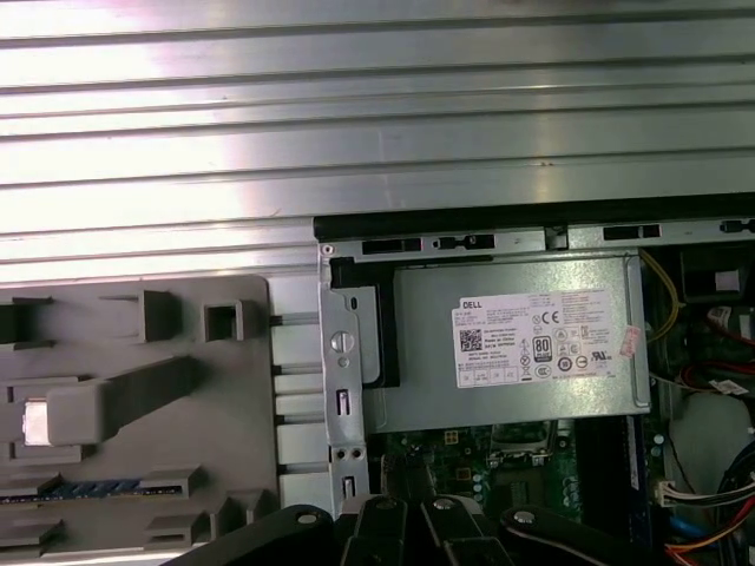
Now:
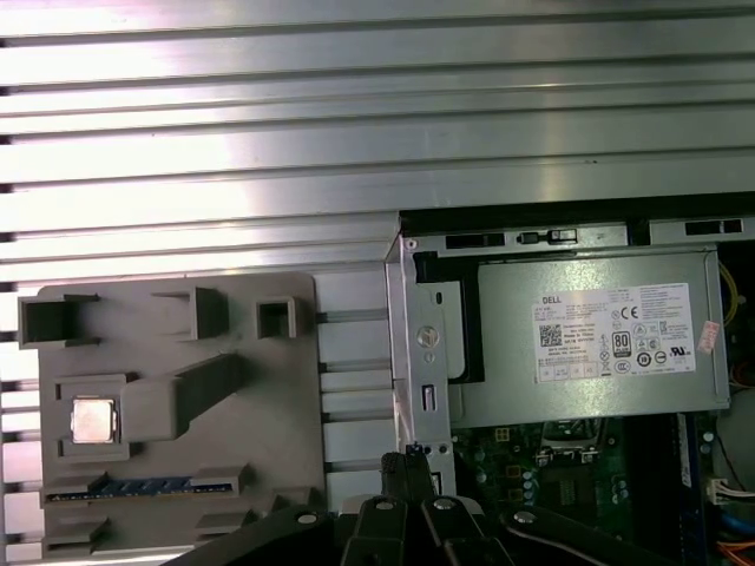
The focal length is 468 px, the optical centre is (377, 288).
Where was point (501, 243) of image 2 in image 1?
[418, 248]
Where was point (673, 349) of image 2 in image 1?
[594, 354]
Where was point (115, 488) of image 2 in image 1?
[66, 490]
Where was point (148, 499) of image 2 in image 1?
[97, 501]
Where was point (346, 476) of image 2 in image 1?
[297, 478]
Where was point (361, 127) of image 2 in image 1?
[316, 131]
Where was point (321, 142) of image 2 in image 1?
[276, 145]
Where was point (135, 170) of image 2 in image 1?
[90, 173]
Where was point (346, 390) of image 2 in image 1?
[298, 393]
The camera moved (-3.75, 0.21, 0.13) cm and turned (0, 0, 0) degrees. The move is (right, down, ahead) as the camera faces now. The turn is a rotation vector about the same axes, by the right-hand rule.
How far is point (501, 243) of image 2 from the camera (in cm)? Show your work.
In image 1: (418, 248)
Lens distortion: small
With the camera's turn undone = (418, 248) rotated by (0, 0, 0) degrees = (418, 248)
Disparity in x = 418 - 501 = -83 px
Pixels from centre = 418 - 377 = 41 px
Depth = (focal length * move right - pixels from centre * move ahead) / disparity = (468 * (-3.75) - 41 * 0.13) / (-83) = (-1755 - 5.33) / (-83) = -1760.33 / (-83) = 21.2 cm
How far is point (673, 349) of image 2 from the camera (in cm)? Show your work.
In image 1: (594, 354)
Lens distortion: small
With the camera's turn undone = (594, 354) rotated by (0, 0, 0) degrees = (594, 354)
Disparity in x = 594 - 673 = -79 px
Pixels from centre = 594 - 377 = 217 px
Depth = (focal length * move right - pixels from centre * move ahead) / disparity = (468 * (-3.75) - 217 * 0.13) / (-79) = (-1755 - 28.21) / (-79) = -1783.21 / (-79) = 22.6 cm
